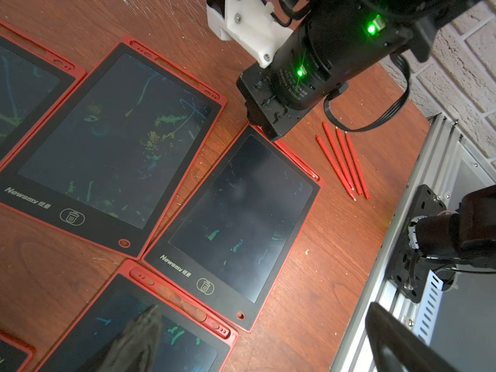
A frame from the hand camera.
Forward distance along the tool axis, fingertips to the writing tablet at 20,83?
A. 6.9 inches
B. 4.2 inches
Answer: A
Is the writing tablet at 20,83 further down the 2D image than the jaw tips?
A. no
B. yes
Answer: A
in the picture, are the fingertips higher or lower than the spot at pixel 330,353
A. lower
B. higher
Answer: B
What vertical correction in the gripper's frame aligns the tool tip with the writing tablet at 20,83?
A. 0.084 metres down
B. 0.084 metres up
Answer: B
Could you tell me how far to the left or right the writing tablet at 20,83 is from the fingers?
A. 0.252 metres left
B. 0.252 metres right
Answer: A
